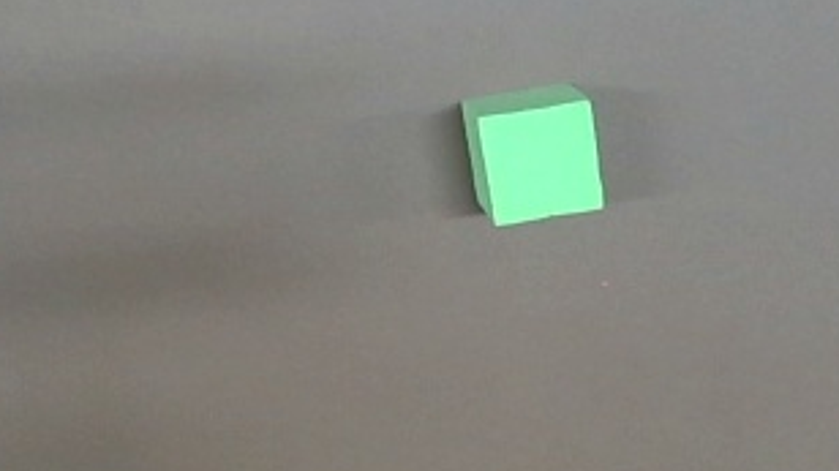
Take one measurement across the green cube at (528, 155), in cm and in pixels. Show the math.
True size ≈ 6.5 cm
Opposite edges: (471, 165), (594, 144)
Apparent size = √((594 − 471)² + (165 − 144)²) = 125 px
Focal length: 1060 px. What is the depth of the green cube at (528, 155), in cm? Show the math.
Depth = focal length × true size ÷ apparent size = 1060 × 6.5 ÷ 125 = 55.1 cm
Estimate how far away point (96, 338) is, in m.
0.63
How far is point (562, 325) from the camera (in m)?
0.63
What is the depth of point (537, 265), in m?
0.62
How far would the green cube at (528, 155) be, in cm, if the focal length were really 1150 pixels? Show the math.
Depth = focal length × true size ÷ apparent size = 1150 × 6.5 ÷ 125 = 59.8 cm
